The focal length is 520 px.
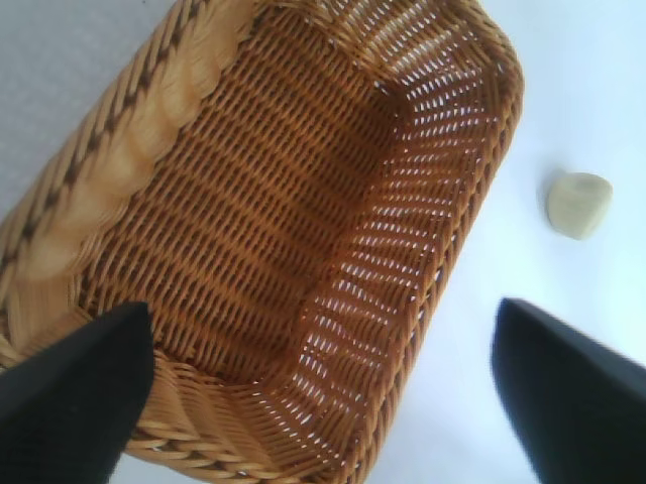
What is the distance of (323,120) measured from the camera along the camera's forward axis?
0.34 m

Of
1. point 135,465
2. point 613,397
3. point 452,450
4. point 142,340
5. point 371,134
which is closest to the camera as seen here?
point 613,397

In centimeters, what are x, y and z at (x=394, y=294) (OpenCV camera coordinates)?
(3.6, 3.7, 28.8)

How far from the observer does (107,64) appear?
0.979ft

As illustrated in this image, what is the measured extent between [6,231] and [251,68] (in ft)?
0.58

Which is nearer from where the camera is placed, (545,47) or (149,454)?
(149,454)

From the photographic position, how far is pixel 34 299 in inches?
7.96

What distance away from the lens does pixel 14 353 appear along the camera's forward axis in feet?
0.58

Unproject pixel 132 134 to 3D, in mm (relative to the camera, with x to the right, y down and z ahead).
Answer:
(-80, -38, 214)

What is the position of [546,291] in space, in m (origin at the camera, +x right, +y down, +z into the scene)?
(0.197, 0.058, 0.474)

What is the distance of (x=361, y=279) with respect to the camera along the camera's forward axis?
12.25 inches

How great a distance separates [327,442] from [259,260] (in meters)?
0.11

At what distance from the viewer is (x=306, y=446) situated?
0.25 meters

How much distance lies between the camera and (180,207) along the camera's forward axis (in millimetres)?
286

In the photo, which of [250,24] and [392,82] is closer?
[250,24]

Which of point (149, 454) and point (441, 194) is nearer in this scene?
point (149, 454)

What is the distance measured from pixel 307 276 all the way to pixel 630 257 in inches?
15.52

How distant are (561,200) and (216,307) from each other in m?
0.33

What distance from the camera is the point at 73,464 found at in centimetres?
8.8

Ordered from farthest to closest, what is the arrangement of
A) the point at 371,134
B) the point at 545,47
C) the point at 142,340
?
the point at 545,47 → the point at 371,134 → the point at 142,340

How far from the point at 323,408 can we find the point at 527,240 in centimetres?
27.5

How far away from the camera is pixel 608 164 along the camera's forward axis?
1.748 feet

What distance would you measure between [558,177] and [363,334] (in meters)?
0.30
